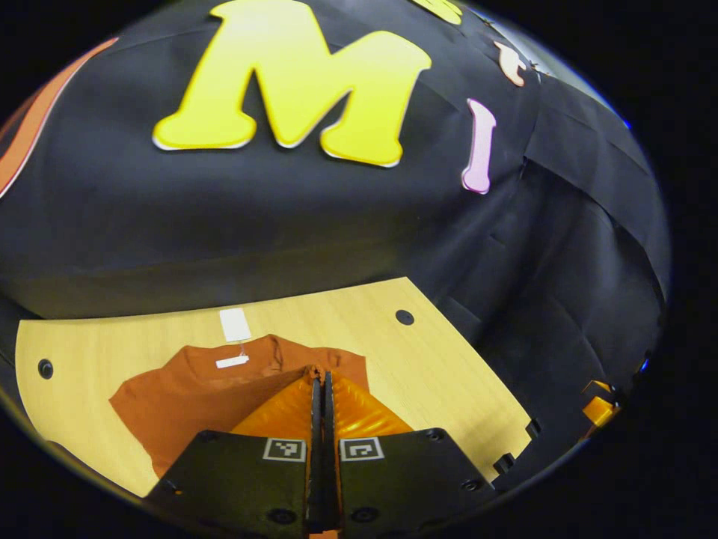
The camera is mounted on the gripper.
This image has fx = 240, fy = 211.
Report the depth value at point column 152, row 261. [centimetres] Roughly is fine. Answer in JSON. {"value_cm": 26}
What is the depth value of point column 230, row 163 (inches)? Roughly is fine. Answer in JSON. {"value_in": 10}
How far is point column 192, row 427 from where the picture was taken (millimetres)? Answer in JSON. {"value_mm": 202}
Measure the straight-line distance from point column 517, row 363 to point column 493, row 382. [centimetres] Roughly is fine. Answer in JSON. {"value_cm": 46}
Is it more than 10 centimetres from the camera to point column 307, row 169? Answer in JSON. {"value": true}
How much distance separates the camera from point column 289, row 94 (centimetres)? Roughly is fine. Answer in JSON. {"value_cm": 21}
